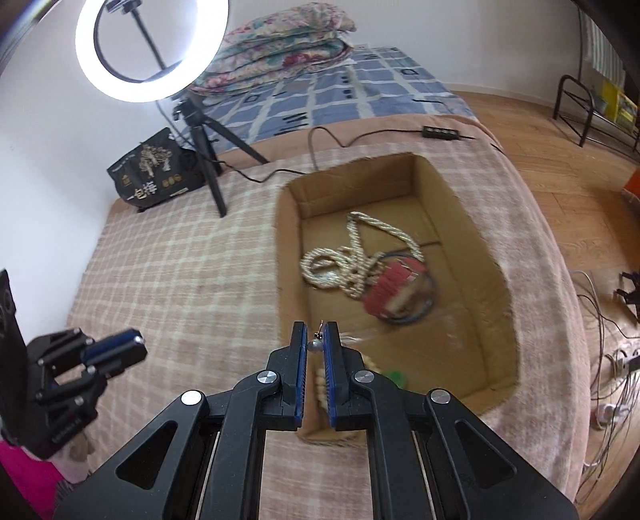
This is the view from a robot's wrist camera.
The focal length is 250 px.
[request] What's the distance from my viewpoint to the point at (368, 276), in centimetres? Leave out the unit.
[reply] 23.8
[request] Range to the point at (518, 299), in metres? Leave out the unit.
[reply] 0.186
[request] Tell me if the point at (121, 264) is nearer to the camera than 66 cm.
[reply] yes
